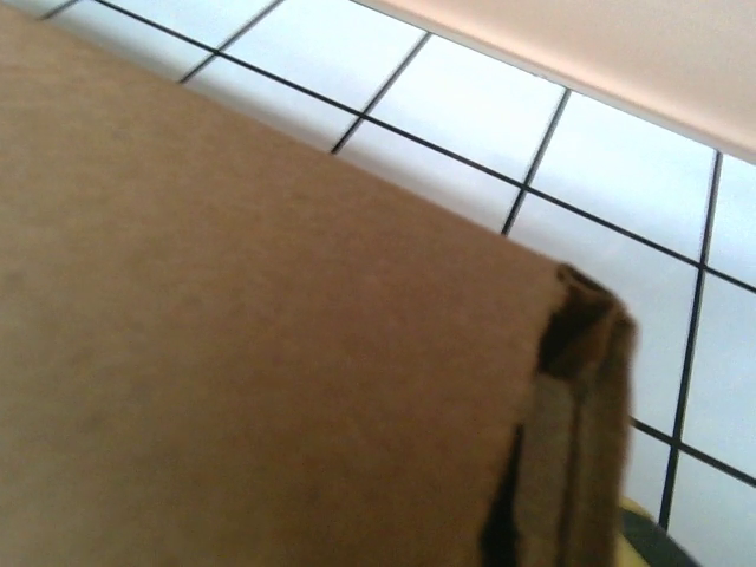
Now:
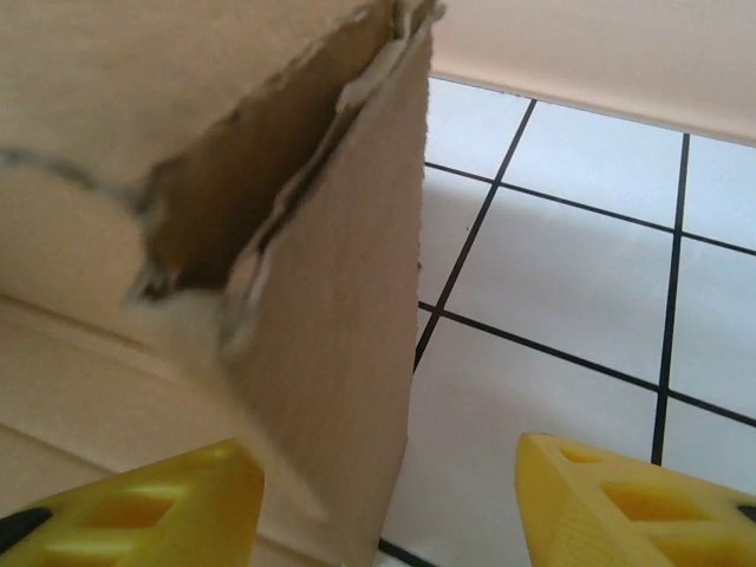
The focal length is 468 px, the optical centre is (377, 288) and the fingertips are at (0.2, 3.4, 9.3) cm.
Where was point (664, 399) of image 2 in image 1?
[675, 453]
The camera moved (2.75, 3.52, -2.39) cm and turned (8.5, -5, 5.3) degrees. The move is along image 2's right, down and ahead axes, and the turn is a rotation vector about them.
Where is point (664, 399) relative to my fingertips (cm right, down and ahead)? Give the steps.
Match in image 1: (675, 453)
Lens distortion: small
Corrected for the turn = (675, 453) rotated by (-8.5, 5, -5.3) degrees = (778, 515)
Shift in y = 515 − 399 = 116 px
Pixels from centre = 515 − 288 = 227 px
Depth = (focal length × move down − pixels from centre × move ahead) ÷ shift = (468 × 3.52 − 227 × (-2.39)) ÷ 116 = (1647.36 − (-542.53)) ÷ 116 = 2189.89 ÷ 116 = 18.9 cm
Right of the camera ≈ 11.7 cm
Down from the camera ≈ 4.6 cm
Offset = (right, down, depth) − fingertips = (11.7, 4.6, 18.9) − (0.2, 3.4, 9.3) = (11.5, 1.2, 9.6) cm
Is that point where the fingertips would close? no
